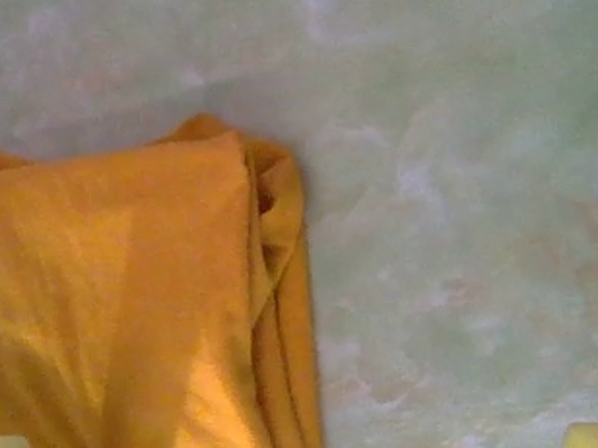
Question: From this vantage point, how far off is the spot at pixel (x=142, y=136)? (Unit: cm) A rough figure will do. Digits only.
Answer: 30

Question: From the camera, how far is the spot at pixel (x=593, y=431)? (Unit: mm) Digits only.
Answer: 89

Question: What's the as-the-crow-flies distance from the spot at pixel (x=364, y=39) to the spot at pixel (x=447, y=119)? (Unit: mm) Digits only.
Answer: 41

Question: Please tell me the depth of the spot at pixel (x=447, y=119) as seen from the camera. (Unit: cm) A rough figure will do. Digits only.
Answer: 25

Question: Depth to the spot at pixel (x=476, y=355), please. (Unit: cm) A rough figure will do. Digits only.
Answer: 26

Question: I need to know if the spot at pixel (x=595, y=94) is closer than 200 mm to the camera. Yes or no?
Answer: No.

